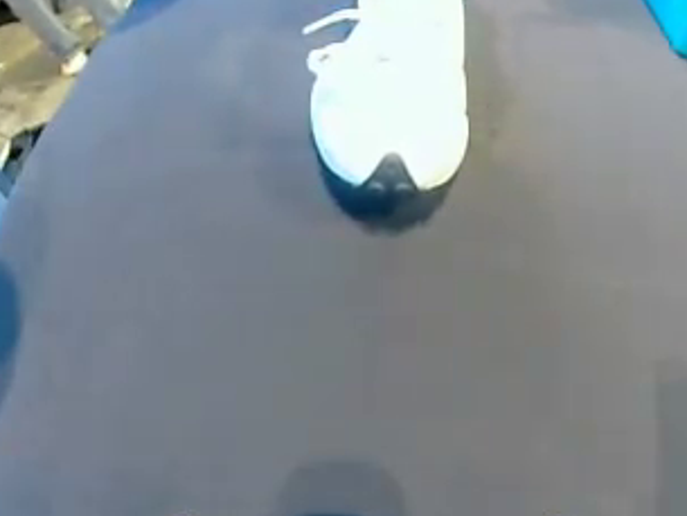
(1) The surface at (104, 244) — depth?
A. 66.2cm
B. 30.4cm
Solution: B. 30.4cm
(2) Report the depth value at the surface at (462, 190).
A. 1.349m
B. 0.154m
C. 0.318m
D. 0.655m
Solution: C. 0.318m
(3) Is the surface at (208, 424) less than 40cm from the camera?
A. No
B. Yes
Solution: B. Yes
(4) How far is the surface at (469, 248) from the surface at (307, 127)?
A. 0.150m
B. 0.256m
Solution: A. 0.150m
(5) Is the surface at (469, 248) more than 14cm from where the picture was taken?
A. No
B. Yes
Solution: B. Yes
